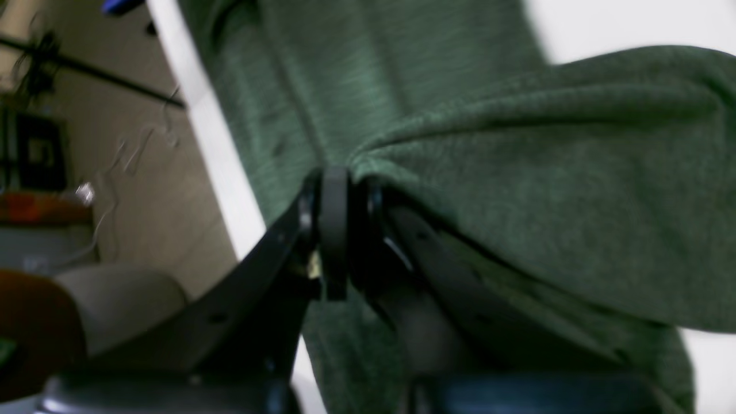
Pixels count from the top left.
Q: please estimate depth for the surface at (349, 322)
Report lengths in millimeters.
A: 155 mm
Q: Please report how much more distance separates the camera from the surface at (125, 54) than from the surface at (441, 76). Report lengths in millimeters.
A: 1359 mm
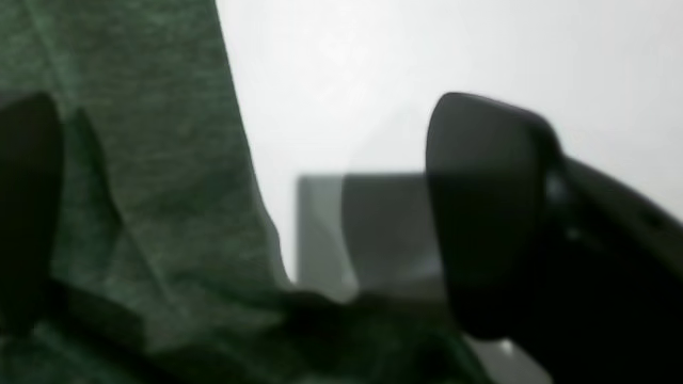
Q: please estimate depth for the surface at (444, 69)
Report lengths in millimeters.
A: 127 mm
